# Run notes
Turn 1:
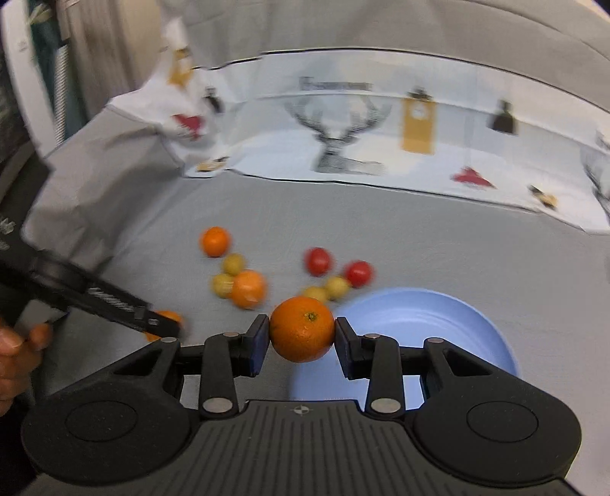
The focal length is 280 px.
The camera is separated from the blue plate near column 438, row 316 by two hundred fifty-three millimetres.
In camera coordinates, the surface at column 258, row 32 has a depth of four hundred thirty-six millimetres.
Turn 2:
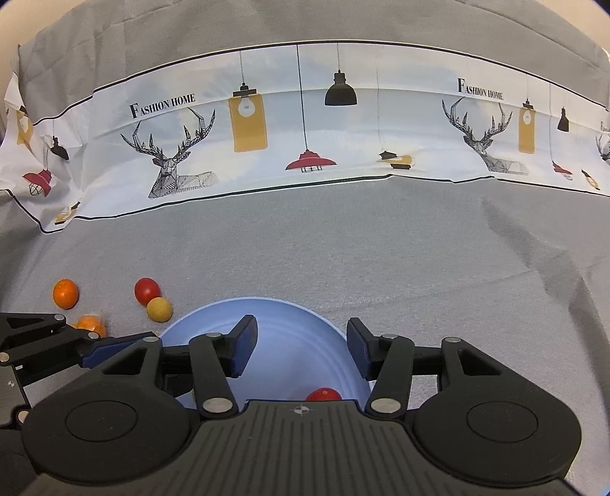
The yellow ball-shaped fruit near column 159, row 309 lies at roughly two hundred seventy millimetres from the camera.
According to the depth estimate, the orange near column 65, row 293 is two hundred seventy-one millimetres from the camera.
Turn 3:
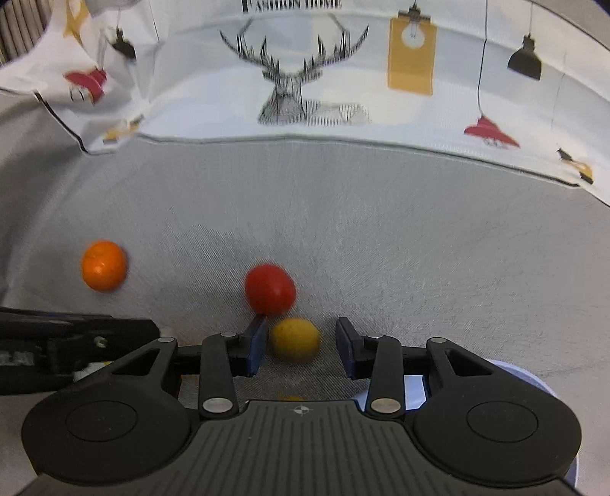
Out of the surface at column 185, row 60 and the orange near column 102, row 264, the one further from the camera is the surface at column 185, row 60.
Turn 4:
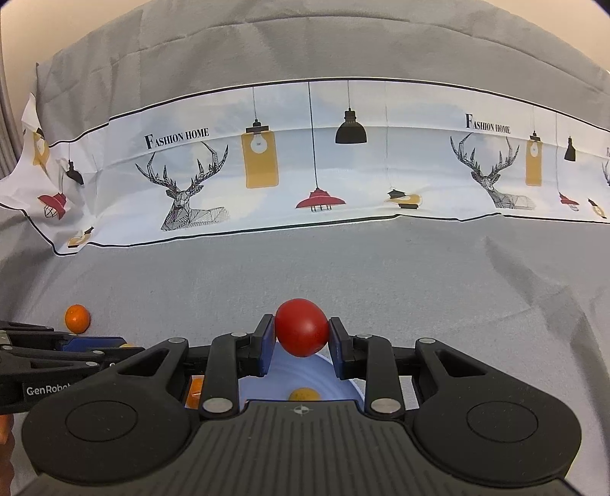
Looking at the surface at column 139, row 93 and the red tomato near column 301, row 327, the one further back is the surface at column 139, row 93.
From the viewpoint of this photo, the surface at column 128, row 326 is three hundred ten millimetres away.
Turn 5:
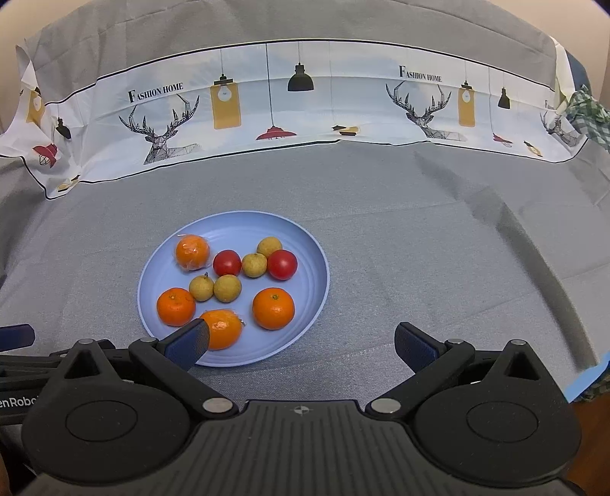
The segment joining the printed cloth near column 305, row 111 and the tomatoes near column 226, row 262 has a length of four hundred sixty-three millimetres.
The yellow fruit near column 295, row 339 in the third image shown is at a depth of one hundred fifty-six millimetres.
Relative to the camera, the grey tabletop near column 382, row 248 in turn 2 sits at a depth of three hundred twenty-nine millimetres.
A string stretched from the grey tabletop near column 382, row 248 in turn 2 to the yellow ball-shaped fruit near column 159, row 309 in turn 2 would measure two hundred fifty-eight millimetres.
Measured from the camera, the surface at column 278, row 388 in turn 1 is two hundred thirty-three millimetres away.
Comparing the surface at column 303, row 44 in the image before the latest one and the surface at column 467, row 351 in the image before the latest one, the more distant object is the surface at column 303, row 44 in the image before the latest one.
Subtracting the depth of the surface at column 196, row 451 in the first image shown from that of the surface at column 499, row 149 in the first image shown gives three hundred eighty-one millimetres.
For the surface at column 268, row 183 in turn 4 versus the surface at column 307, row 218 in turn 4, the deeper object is the surface at column 268, row 183 in turn 4.
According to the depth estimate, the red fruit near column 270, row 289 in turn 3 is one hundred sixty-nine millimetres from the camera.
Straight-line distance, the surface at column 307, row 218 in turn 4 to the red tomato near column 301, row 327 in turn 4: three hundred twenty-six millimetres.
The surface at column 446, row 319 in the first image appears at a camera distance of two hundred fifty millimetres.
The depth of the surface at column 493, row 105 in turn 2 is four hundred forty-six millimetres.
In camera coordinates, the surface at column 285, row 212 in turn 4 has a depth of four hundred sixty-five millimetres.
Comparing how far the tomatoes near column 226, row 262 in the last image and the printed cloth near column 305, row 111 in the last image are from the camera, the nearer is the tomatoes.
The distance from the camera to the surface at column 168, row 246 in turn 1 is three hundred seventy-four millimetres.
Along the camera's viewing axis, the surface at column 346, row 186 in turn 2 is four hundred nine millimetres out.
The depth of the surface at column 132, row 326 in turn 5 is two hundred sixty-three millimetres.
